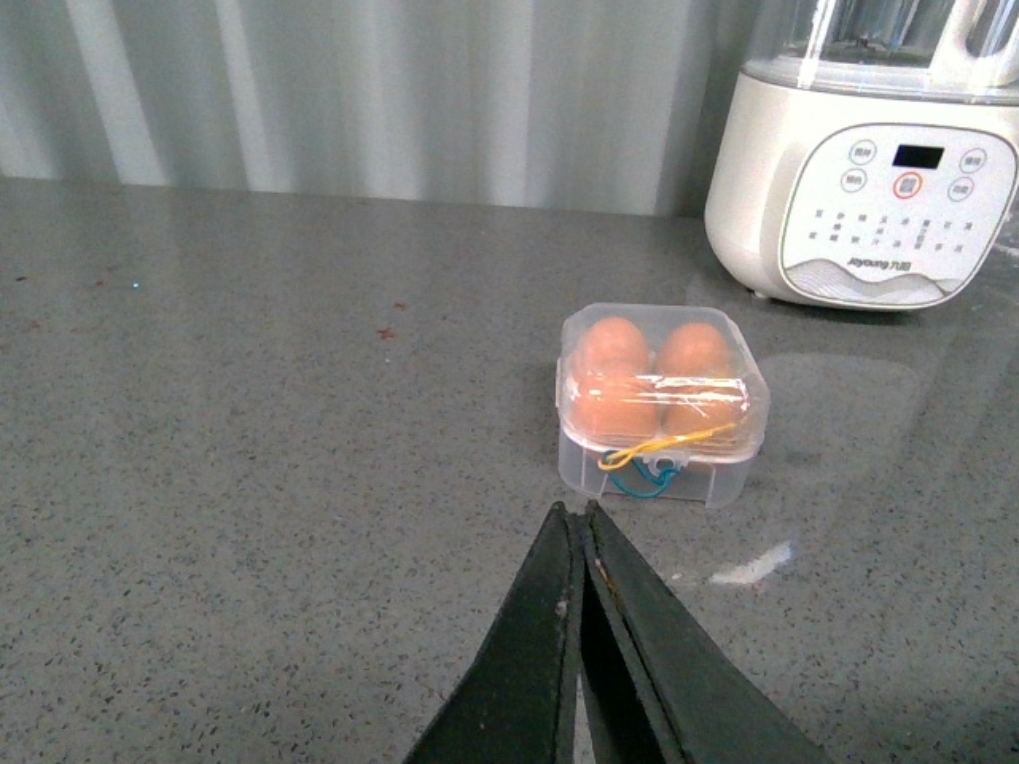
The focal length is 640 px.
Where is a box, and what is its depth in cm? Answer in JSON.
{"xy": [663, 398], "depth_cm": 29.5}
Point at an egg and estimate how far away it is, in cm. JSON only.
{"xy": [613, 346], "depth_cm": 33.4}
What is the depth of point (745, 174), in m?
0.498
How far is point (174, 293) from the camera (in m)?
0.501
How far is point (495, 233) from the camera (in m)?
0.673
